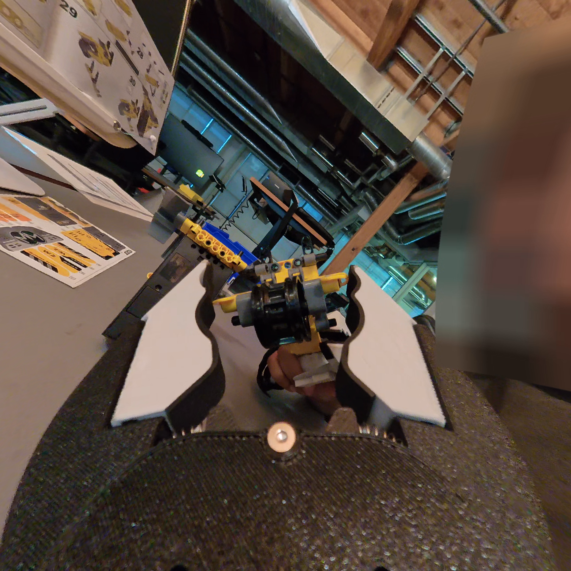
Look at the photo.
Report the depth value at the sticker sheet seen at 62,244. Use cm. 27.0 centimetres.
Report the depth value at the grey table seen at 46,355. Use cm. 15.5 centimetres.
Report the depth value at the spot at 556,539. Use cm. 16.7 centimetres.
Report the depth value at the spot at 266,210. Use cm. 209.2 centimetres.
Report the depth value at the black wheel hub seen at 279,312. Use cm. 12.3 centimetres.
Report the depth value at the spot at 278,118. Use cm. 439.7 centimetres.
